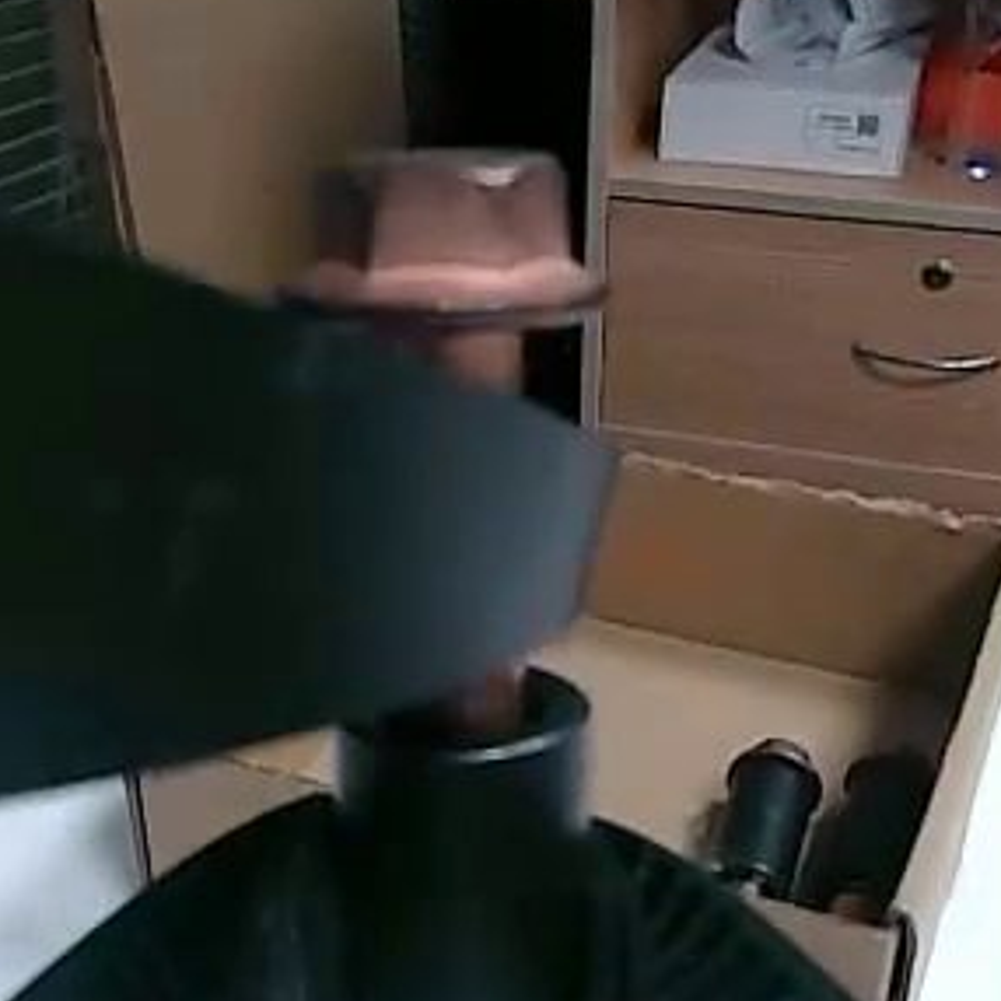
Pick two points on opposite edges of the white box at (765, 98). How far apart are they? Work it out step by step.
Actual size ≈ 18.4 cm
Edges: (662, 91), (914, 109)
Size in the image = √((914 - 662)² + (109 - 91)²) = 253 px
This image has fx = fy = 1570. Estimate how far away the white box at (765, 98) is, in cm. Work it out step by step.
Depth = focal length · actual size / size in the image = 1570 · 18.4 / 253 = 114.2 cm
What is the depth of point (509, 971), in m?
0.13
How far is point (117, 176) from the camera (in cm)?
113.9
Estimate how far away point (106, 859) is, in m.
0.34
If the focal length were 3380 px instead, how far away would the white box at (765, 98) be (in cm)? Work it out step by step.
Depth = focal length · actual size / size in the image = 3380 · 18.4 / 253 = 245.8 cm
